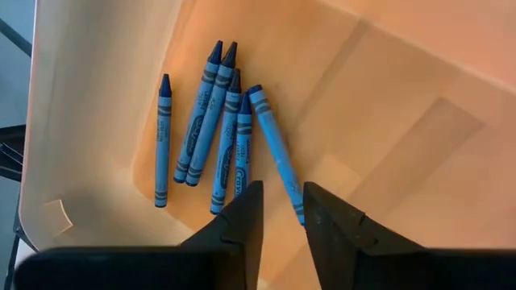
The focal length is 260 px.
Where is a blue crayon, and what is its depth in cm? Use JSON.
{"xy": [214, 60], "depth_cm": 14.0}
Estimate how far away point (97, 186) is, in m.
0.177
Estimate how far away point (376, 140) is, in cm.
13.0
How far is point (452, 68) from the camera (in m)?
0.112
